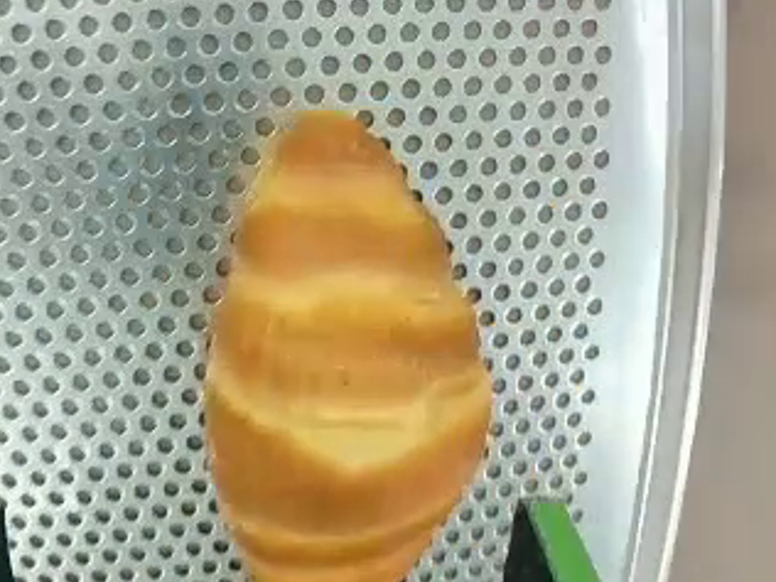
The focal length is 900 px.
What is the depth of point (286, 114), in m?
0.216
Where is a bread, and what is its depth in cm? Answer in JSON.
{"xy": [345, 372], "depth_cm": 18.8}
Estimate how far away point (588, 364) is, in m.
0.244
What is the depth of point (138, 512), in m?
0.248
